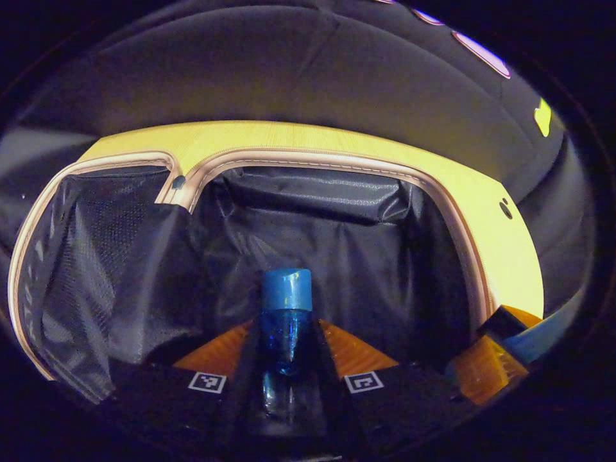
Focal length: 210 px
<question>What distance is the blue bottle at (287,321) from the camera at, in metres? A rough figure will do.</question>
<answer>0.13 m.</answer>
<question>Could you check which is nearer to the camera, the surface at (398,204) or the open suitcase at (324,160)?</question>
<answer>The open suitcase at (324,160).</answer>
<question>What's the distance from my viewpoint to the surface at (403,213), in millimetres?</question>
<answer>197 mm.</answer>
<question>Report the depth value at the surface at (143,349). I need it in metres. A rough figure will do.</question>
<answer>0.06 m.</answer>
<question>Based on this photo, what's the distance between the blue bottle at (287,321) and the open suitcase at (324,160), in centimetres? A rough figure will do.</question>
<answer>14 cm.</answer>
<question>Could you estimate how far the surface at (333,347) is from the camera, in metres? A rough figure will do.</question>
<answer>0.10 m.</answer>
